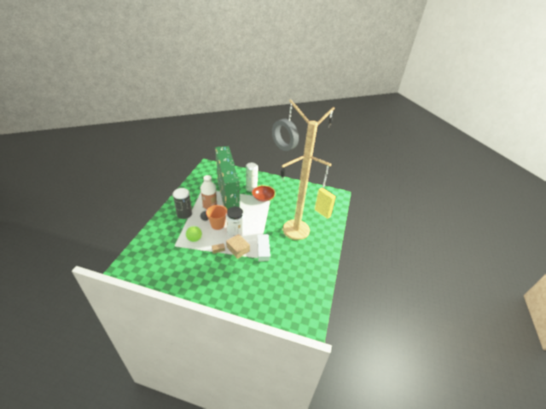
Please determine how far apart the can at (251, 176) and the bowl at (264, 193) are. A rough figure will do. ~11cm
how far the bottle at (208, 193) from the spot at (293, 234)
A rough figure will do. ~39cm
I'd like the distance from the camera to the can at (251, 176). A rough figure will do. ~146cm
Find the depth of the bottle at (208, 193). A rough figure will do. ~132cm
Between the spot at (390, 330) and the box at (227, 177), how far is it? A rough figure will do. ~134cm
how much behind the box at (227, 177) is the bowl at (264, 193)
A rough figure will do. ~23cm
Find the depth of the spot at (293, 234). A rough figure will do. ~130cm
